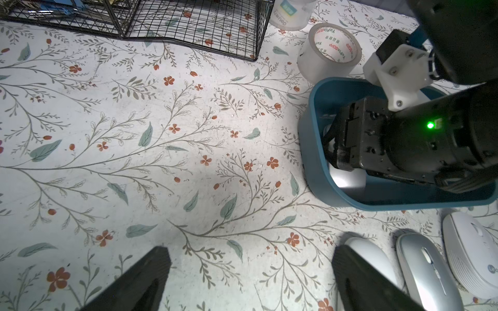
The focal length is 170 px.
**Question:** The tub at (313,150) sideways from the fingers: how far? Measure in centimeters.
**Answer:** right by 7.7

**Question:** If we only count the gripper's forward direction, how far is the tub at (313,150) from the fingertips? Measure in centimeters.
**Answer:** 12.7

